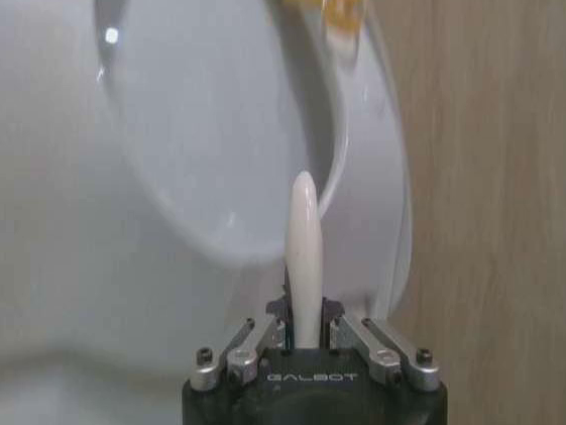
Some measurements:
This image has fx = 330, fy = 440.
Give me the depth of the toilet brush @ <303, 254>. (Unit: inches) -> It's 7.6in away.
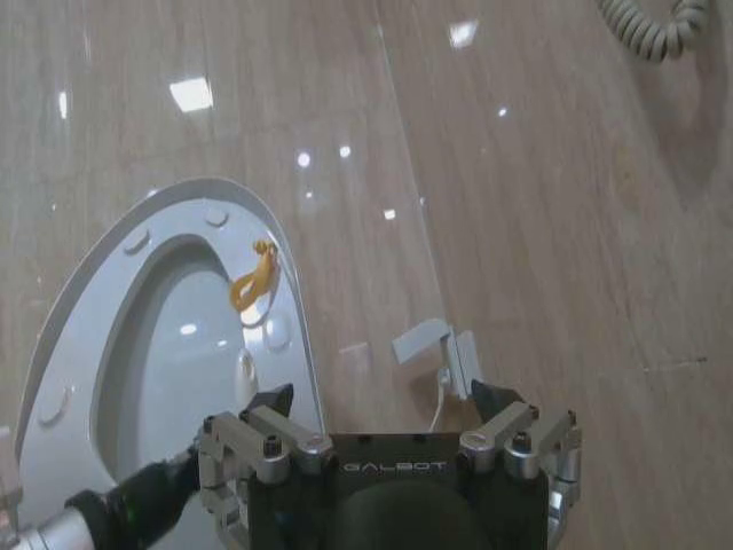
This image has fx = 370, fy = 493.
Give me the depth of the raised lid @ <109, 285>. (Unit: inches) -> It's 22.8in away.
